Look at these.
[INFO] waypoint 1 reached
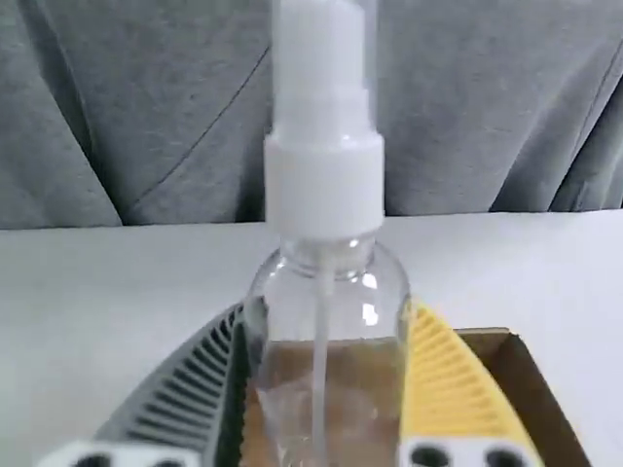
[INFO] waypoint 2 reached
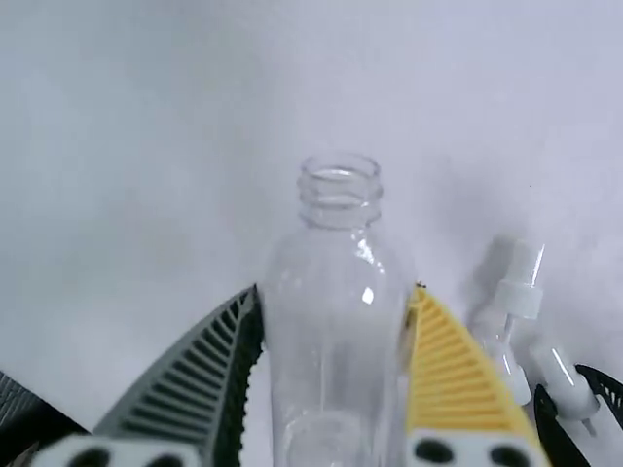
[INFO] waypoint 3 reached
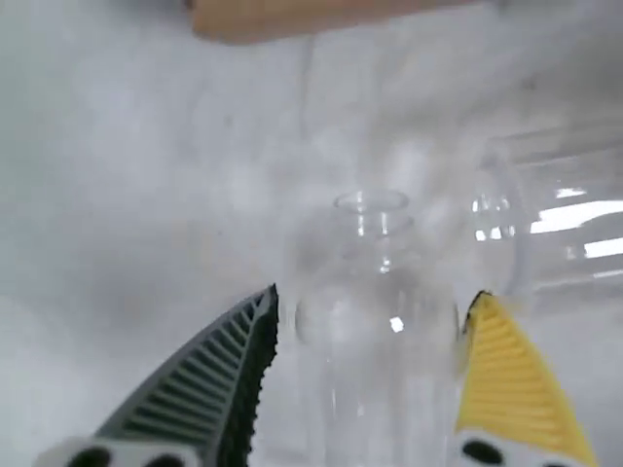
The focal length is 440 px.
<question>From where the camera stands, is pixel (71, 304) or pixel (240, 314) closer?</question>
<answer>pixel (240, 314)</answer>
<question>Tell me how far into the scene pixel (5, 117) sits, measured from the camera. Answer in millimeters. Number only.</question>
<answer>122</answer>
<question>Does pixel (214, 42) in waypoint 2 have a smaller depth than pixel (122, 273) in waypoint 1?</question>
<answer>yes</answer>
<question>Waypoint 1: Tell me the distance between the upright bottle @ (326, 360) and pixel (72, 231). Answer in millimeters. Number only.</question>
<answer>354</answer>
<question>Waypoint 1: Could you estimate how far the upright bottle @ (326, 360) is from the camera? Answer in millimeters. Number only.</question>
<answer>103</answer>
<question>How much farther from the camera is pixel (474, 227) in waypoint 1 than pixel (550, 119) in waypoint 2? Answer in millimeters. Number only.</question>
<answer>242</answer>
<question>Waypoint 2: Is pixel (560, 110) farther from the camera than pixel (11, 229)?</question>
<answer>no</answer>
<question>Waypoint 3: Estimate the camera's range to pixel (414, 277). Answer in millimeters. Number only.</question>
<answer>138</answer>
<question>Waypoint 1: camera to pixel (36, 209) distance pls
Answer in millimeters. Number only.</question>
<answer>398</answer>
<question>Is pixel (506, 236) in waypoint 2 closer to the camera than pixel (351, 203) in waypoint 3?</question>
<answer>no</answer>
